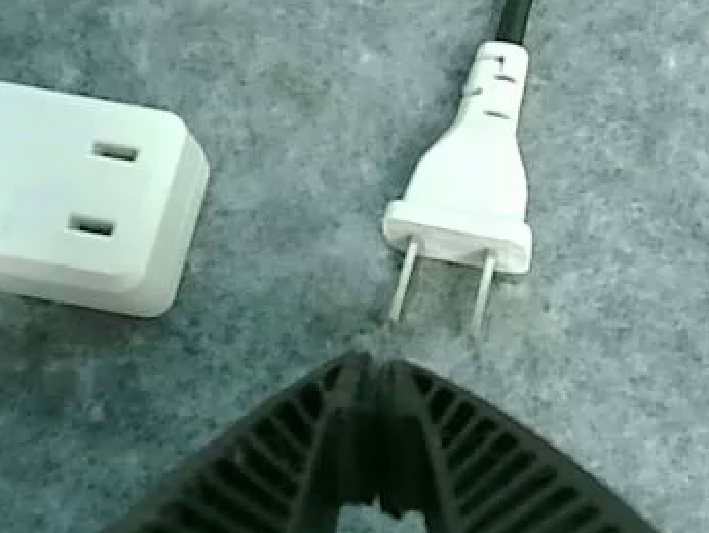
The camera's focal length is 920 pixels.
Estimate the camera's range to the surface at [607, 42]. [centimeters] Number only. 16.2
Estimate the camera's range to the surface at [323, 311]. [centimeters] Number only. 15.4
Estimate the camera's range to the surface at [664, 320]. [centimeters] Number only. 14.9
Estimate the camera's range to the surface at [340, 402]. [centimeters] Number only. 11.5
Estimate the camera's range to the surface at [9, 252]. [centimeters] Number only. 14.0
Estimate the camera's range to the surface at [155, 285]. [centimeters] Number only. 14.5
